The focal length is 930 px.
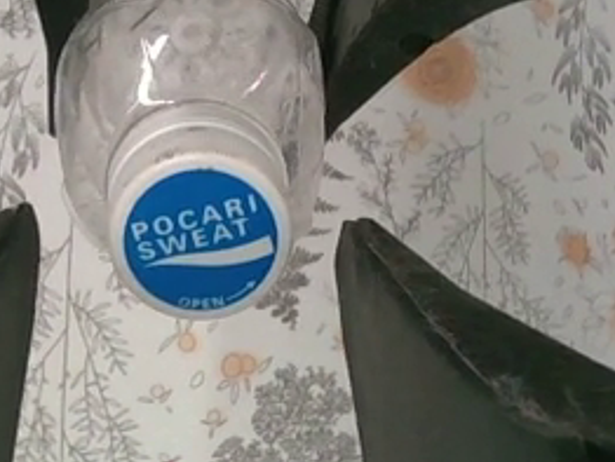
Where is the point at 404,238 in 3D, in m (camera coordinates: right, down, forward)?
(0.048, 0.002, 0.483)

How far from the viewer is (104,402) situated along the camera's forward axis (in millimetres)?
426

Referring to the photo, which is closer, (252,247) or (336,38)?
(252,247)

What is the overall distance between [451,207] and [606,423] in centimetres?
42.4

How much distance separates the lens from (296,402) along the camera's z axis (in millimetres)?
451

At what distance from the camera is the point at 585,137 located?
524 mm

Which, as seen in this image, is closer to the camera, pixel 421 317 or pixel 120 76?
pixel 421 317

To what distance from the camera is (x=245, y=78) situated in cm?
17.1

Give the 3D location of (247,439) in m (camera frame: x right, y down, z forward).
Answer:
(-0.029, 0.096, 0.442)

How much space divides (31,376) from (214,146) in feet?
1.014

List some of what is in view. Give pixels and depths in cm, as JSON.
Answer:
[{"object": "cap", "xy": [203, 233], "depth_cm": 14.1}]

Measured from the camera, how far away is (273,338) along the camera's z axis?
45.4 cm

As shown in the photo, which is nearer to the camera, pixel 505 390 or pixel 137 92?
pixel 505 390

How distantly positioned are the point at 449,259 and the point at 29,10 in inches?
9.80

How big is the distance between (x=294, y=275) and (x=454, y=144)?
11.5 centimetres

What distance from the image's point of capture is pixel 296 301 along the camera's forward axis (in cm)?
46.0

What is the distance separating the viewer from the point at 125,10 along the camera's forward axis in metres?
0.181

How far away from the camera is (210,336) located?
445 mm
